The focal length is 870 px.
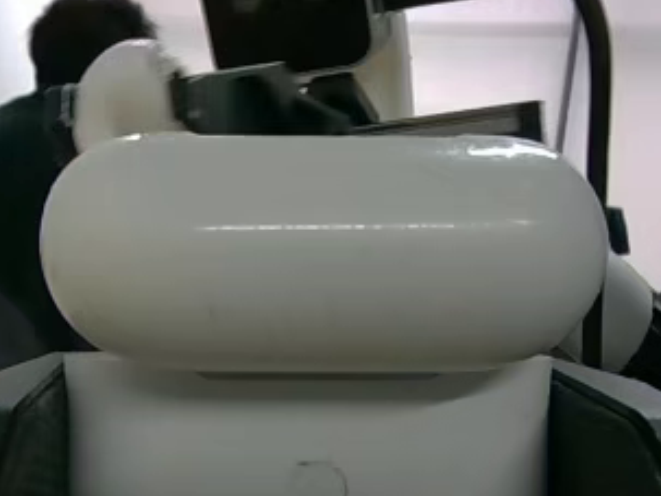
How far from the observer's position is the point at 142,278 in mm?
77

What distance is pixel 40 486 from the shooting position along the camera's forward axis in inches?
2.99

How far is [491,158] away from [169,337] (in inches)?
1.39

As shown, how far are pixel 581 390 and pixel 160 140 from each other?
0.049 m

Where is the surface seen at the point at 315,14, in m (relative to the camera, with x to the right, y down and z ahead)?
(-0.004, -0.056, 0.214)

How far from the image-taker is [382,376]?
0.086 meters

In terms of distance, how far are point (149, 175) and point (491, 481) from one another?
0.045 m

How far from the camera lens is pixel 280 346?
7.9cm

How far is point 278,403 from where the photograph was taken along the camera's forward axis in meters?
0.085

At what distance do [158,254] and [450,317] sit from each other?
0.027 metres

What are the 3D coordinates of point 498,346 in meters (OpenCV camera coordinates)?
(0.016, 0.009, 0.082)

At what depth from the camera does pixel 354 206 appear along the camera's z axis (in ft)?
0.263

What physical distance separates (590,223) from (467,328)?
0.016 m

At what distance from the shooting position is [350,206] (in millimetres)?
80

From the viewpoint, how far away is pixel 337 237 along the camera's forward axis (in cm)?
7.9

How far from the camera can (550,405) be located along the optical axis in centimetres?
9.3

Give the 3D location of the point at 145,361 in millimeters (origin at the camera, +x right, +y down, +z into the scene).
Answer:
(-18, 11, 82)

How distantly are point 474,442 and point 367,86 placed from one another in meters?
0.147
